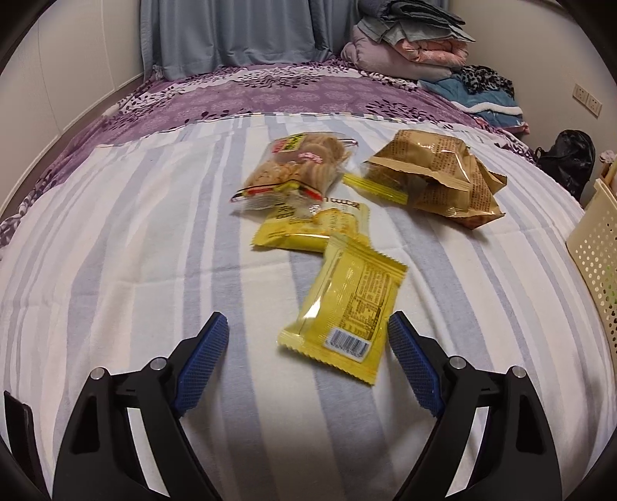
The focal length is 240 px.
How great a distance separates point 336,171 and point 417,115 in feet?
2.04

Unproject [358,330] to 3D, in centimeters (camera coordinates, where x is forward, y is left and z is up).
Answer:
(11.5, -2.7, -4.0)

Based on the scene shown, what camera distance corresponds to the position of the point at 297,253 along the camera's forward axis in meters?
0.15

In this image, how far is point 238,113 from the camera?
496 mm

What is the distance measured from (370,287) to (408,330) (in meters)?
0.04

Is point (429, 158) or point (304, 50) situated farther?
point (304, 50)

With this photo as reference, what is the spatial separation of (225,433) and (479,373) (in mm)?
115

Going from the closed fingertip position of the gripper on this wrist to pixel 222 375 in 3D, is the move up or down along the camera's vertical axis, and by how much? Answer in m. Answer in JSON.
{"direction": "down", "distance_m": 0.029}

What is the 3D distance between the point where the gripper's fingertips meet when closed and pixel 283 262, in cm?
3.7

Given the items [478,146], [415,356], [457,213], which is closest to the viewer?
[415,356]

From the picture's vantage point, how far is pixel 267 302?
133 mm

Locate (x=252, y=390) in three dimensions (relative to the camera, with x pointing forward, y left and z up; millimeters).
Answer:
(102, 27, -69)

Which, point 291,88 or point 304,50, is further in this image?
point 304,50

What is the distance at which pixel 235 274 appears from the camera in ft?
0.47

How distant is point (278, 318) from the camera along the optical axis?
0.13m

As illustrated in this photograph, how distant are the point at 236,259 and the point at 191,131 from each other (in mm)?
431

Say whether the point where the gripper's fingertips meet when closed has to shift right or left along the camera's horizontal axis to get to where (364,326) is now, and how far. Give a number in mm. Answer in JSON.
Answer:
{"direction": "right", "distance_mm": 30}

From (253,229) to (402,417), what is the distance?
15.2cm

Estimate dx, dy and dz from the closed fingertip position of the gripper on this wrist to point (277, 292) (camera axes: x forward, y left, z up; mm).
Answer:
(7, 16, 12)

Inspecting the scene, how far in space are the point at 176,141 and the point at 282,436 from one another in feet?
1.63

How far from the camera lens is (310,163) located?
156mm

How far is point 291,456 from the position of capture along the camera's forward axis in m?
0.08

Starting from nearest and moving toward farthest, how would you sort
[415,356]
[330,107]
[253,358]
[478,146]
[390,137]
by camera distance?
[415,356], [253,358], [390,137], [478,146], [330,107]

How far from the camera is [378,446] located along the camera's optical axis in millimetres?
84

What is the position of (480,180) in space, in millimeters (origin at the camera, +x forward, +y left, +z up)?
(150, -144, 60)

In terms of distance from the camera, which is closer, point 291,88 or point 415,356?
point 415,356

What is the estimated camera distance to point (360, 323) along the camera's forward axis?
0.382ft
